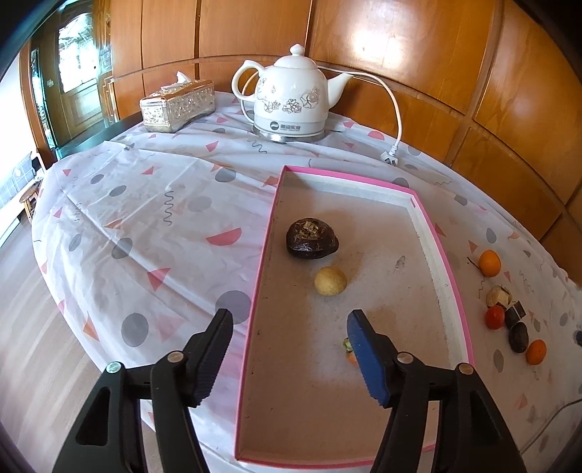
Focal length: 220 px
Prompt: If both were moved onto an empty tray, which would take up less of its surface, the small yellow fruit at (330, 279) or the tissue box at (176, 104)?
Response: the small yellow fruit

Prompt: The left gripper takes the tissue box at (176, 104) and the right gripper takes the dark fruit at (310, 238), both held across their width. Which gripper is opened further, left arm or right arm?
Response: left arm

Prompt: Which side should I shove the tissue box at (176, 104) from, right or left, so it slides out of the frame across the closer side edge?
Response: right

